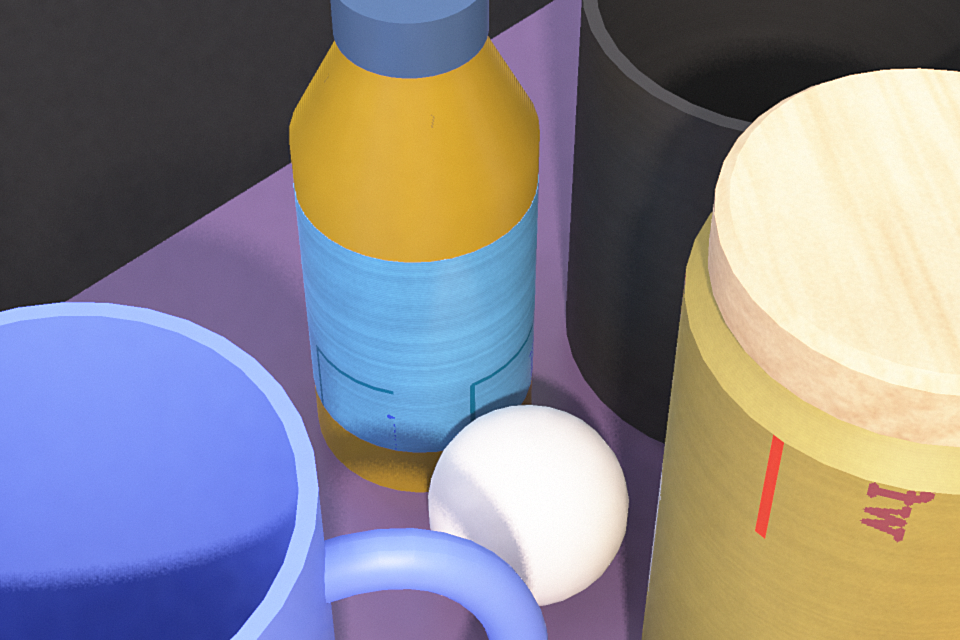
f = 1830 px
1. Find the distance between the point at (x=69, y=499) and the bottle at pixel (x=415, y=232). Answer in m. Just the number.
0.083
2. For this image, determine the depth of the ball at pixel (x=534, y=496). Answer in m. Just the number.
0.370
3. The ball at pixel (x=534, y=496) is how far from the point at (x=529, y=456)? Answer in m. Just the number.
0.009
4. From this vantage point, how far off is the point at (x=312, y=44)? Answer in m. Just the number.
0.950
